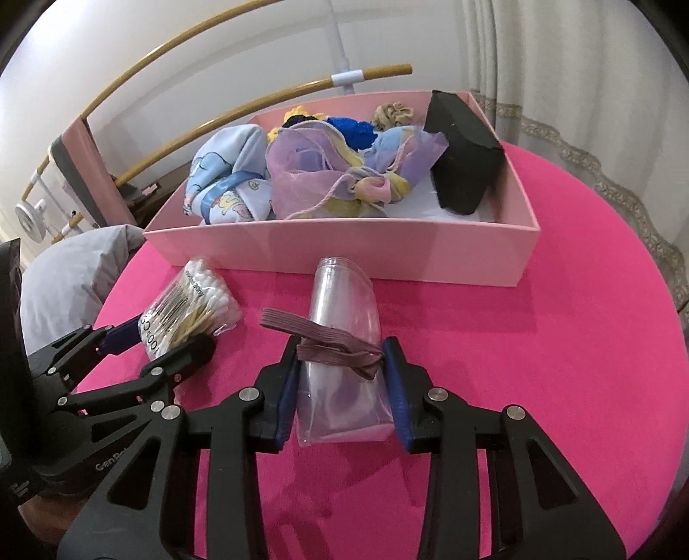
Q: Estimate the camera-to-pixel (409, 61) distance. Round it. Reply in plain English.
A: The camera is 116cm from pixel (409, 61).
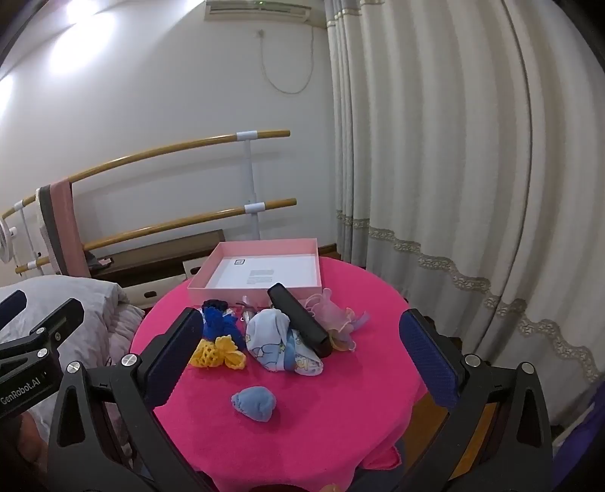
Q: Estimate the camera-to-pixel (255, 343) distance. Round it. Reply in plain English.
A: The camera is 34cm from pixel (255, 343).
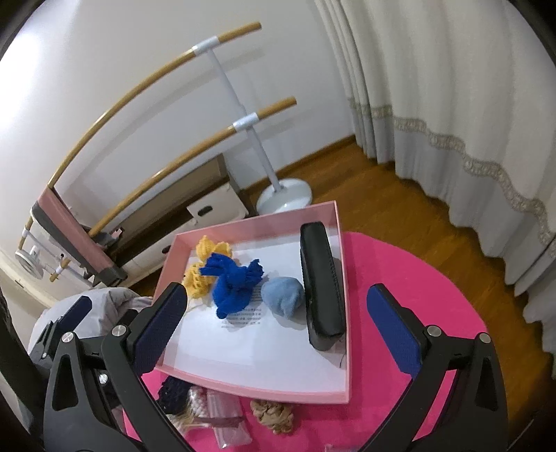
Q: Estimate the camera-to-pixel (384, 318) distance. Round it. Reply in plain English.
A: The camera is 9cm from pixel (384, 318).
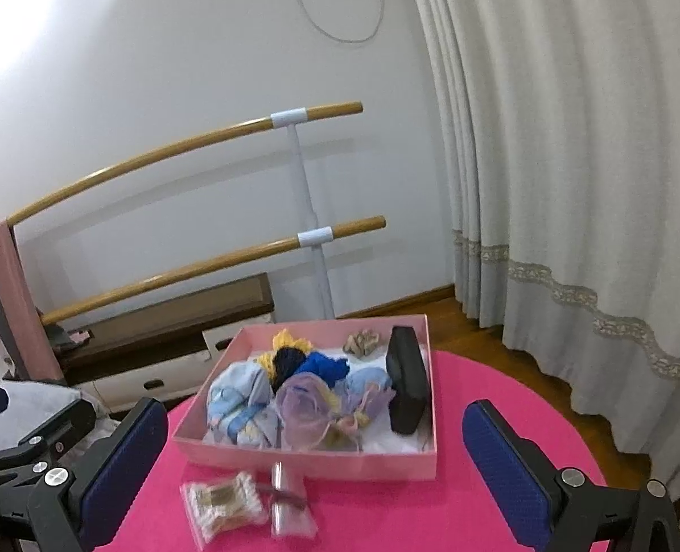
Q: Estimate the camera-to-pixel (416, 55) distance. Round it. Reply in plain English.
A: The camera is 161cm from pixel (416, 55).
